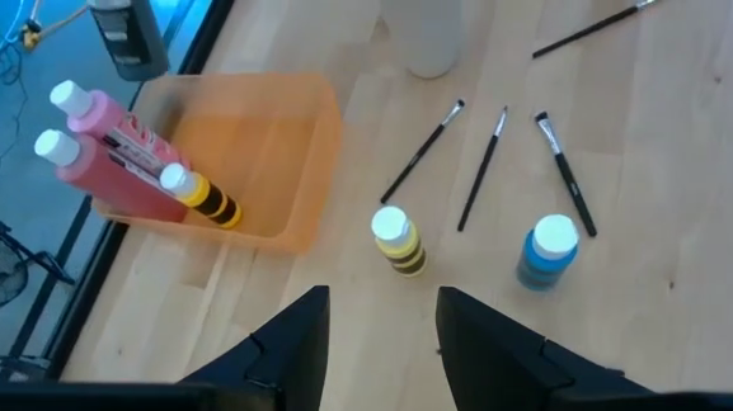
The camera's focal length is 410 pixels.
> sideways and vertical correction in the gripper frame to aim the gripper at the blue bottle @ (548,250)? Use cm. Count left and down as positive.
[-12.2, 4.7]
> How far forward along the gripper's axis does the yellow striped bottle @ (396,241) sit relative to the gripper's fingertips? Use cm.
19.0
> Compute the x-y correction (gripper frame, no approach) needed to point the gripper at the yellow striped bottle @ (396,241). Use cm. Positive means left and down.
[-2.8, 5.6]
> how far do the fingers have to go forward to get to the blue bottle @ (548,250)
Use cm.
15.1
